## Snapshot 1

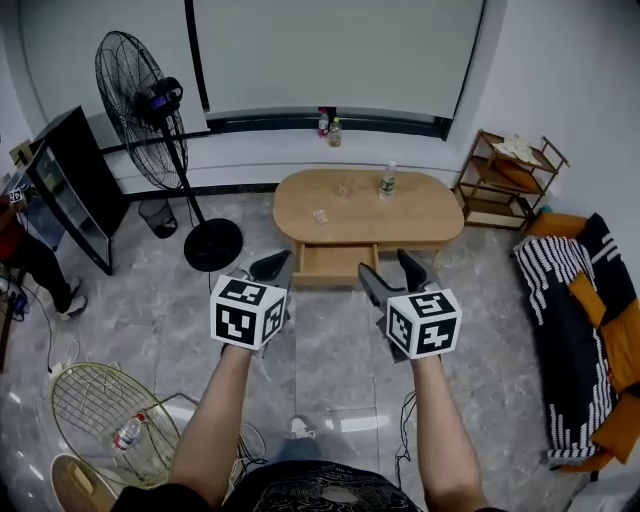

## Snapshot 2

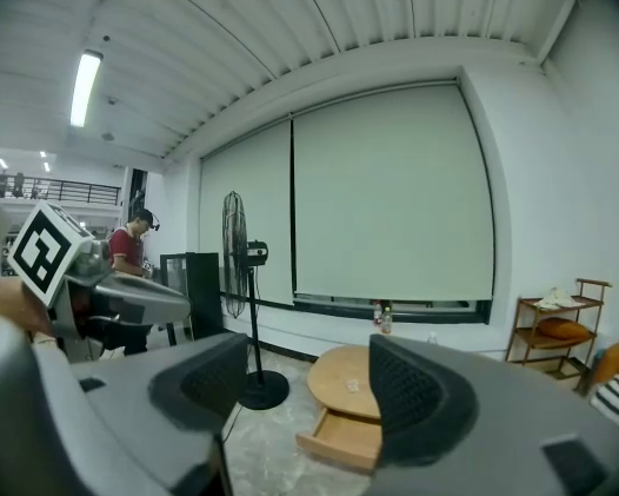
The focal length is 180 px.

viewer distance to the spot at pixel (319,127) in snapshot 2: 1.7 metres.
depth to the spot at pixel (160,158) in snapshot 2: 2.7 metres.
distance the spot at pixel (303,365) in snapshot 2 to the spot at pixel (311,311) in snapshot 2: 0.6 metres.
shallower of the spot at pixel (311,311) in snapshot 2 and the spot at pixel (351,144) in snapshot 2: The spot at pixel (351,144) in snapshot 2.
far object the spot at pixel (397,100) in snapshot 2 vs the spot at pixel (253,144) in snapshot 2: The spot at pixel (253,144) in snapshot 2.
